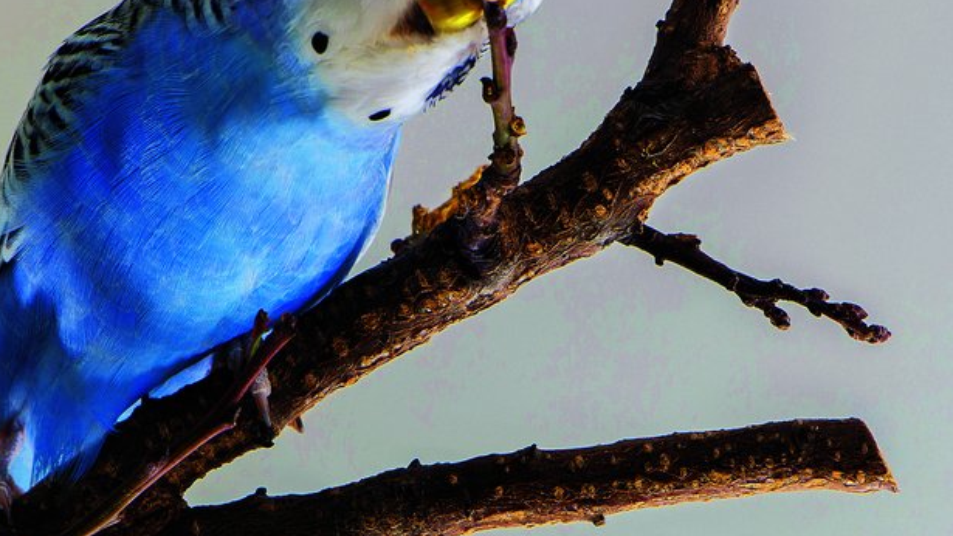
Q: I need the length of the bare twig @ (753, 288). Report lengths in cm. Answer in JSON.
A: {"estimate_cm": 4.1}
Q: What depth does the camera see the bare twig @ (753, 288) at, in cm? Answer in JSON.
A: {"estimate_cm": 28.5}
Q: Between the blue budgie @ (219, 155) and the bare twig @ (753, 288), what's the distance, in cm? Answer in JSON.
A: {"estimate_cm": 9.1}
